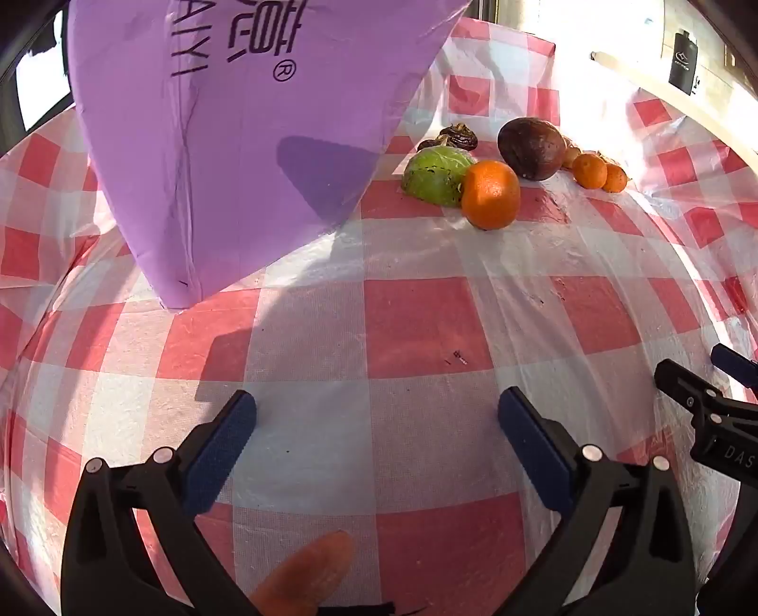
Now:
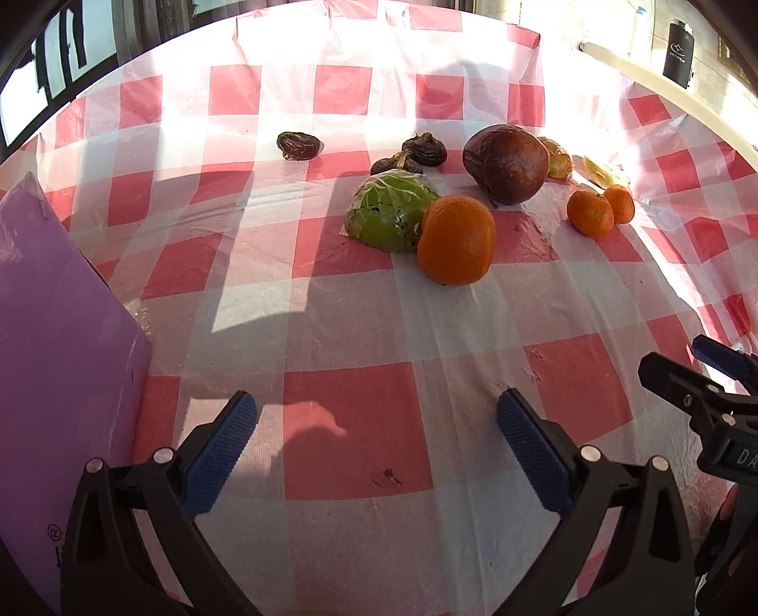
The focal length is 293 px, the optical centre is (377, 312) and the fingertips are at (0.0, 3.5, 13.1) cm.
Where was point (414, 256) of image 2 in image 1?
[459, 209]
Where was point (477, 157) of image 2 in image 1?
[505, 140]
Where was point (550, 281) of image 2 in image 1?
[566, 237]
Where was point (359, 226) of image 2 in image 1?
[416, 184]
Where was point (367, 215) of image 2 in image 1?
[423, 175]
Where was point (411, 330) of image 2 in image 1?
[464, 257]
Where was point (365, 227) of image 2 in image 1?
[421, 185]
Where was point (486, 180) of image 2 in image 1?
[513, 158]
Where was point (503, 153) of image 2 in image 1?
[528, 135]
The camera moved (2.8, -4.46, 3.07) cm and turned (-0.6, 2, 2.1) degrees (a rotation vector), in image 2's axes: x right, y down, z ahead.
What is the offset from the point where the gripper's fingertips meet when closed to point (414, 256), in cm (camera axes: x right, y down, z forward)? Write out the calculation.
Same point in image 1: (459, 209)
Lens distortion: too large to triangulate
Estimated depth ≈ 16.6 cm
Right of the camera = (x - centre x) * depth / focal length = (414 - 377) * 16.6 / 293 = 2.1 cm
Down from the camera = (y - centre y) * depth / focal length = (256 - 312) * 16.6 / 293 = -3.2 cm
Offset = (right, down, depth) - fingertips = (2.1, -3.2, 16.6) - (0.0, 3.5, 13.1) = (2.1, -6.7, 3.5) cm
Would closing now pinch that exact spot? no
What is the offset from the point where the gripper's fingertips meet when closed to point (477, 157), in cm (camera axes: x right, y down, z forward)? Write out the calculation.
Same point in image 1: (505, 140)
Lens distortion: too large to triangulate
Estimated depth ≈ 17.6 cm
Right of the camera ≈ 7.0 cm
Down from the camera ≈ -10.8 cm
Offset = (right, down, depth) - fingertips = (7.0, -10.8, 17.6) - (0.0, 3.5, 13.1) = (7.0, -14.3, 4.5) cm
Would closing now pinch that exact spot? no
